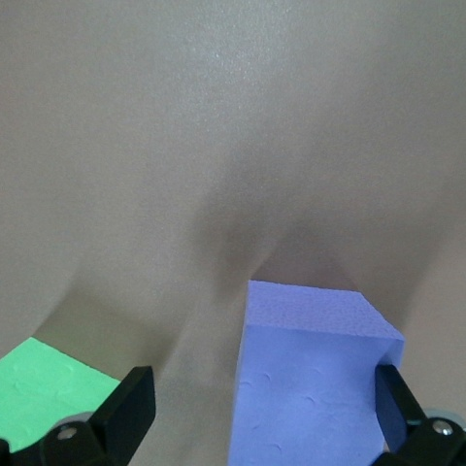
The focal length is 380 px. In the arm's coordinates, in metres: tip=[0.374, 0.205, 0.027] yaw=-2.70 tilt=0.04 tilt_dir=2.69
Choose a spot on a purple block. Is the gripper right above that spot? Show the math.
Purple block: pixel (307, 379)
Going straight down, the gripper lands at: (264, 371)
Offset right in the image ≈ 0.016 m
Offset up in the image ≈ 0.010 m, after correcting for the viewing angle (in raw pixels, the point is below the landing spot)
Image right, in the arm's axes = (cos(yaw), sin(yaw)) = (cos(-2.70), sin(-2.70)) = (-0.904, -0.427)
Image up, in the arm's axes = (-sin(yaw), cos(yaw)) = (0.427, -0.904)
Move = offset right × image right + offset up × image up = 0.016 × (-0.904, -0.427) + 0.010 × (0.427, -0.904) = (-0.010, -0.016) m
Target = tip + move = (0.374, 0.205) + (-0.010, -0.016) = (0.364, 0.189) m
Length of the move = √((-0.010)² + (-0.016)²) = 0.019 m
Lined up (within 0.02 m)? 0.019 < 0.02, so yes
